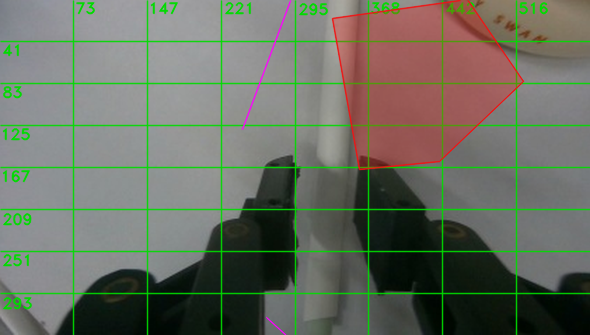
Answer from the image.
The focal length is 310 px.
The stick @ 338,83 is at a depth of 121 mm.
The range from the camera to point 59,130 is 147 mm.
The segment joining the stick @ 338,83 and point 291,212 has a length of 64 mm.
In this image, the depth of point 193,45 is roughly 141 mm.
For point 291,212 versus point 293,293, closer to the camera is point 291,212.
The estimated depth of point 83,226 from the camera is 142 mm.
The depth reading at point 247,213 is 82 mm.
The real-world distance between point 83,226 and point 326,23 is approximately 145 mm.
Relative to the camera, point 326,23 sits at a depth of 133 mm.
